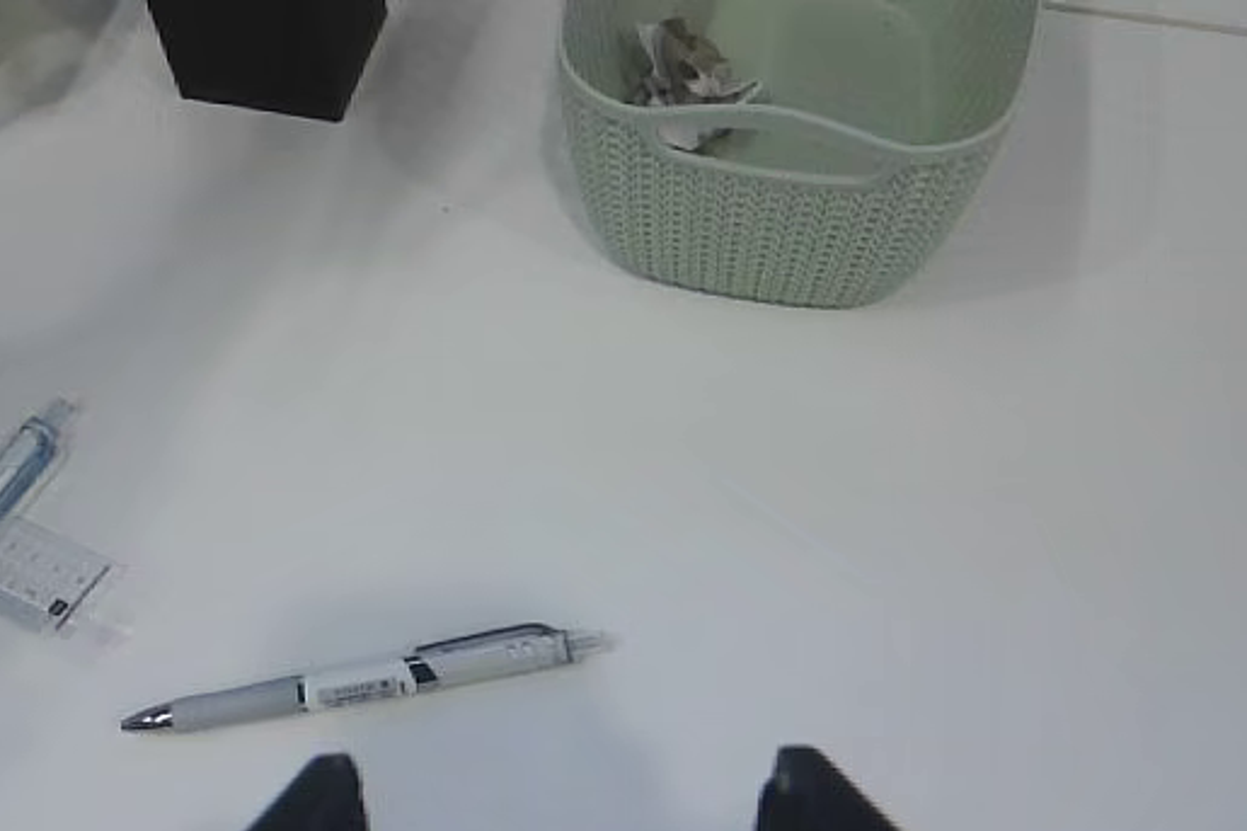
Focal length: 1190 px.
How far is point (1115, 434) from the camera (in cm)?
41.7
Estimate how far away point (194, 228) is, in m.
0.471
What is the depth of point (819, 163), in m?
0.378
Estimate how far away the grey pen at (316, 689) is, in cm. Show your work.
True size ≈ 14.8 cm
Opposite edges: (124, 728), (597, 634)
Size in pixels = √((597 − 124)² + (728 − 634)²) = 482 px
Distance = focal length × true size / size in pixels = 1190 × 14.8 / 482 = 36.5 cm
